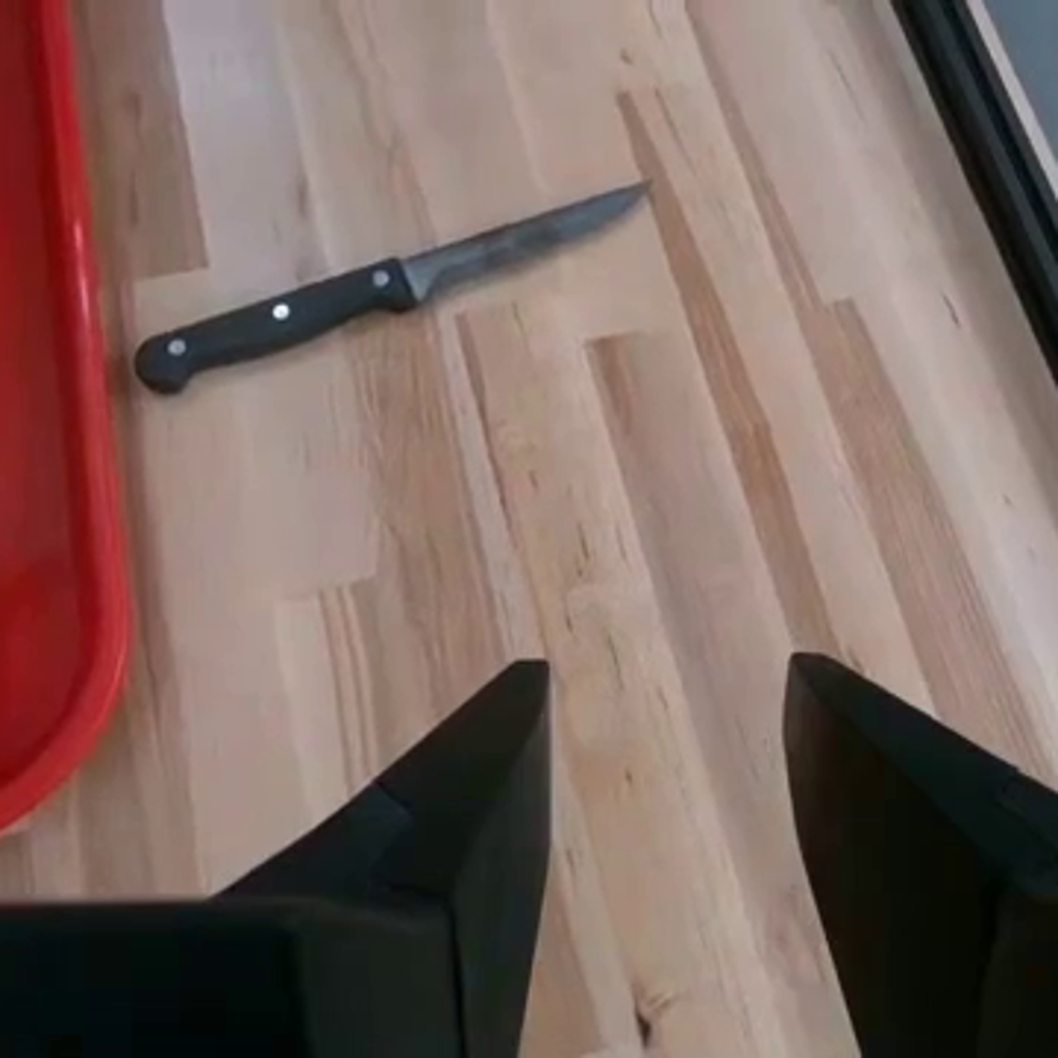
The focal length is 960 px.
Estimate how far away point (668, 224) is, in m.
0.393
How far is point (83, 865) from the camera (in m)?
0.305
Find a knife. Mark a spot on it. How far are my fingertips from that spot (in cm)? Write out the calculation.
Where the fingertips would meet: pixel (666, 698), depth: about 10.9 cm
Knife: pixel (395, 283), depth: about 36.3 cm
Ahead = object depth - fingertip depth = 36.3 - 10.9 = 25.4 cm
Right of the fingertips: about -7.8 cm
Down from the fingertips: about -11.4 cm
Distance = sqrt(ahead^2 + right^2 + down^2) = sqrt(25.4^2 + (-7.8)^2 + (-11.4)^2) = 28.9 cm
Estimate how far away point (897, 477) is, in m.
0.369
